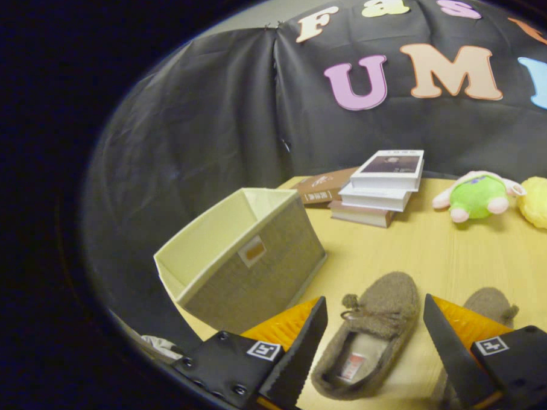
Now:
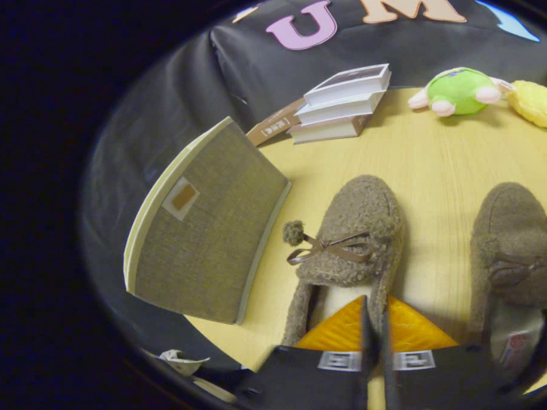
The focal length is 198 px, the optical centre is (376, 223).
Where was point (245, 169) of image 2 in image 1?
[299, 239]
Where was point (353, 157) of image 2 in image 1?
[381, 246]
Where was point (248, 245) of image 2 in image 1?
[285, 297]
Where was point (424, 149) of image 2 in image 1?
[437, 250]
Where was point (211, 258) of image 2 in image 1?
[257, 300]
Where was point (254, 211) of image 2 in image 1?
[297, 272]
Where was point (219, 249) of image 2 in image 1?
[264, 295]
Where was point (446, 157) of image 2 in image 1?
[452, 259]
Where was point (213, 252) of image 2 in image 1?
[260, 296]
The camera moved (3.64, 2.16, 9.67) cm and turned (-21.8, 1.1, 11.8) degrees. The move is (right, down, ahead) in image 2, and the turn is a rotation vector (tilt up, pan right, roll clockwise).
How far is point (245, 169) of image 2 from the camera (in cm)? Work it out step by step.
Match in image 1: (299, 239)
Lens distortion: too large to triangulate
Estimated depth ≈ 21.4 cm
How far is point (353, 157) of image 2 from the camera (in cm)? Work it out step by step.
Match in image 1: (381, 246)
Lens distortion: too large to triangulate
Estimated depth ≈ 31.0 cm
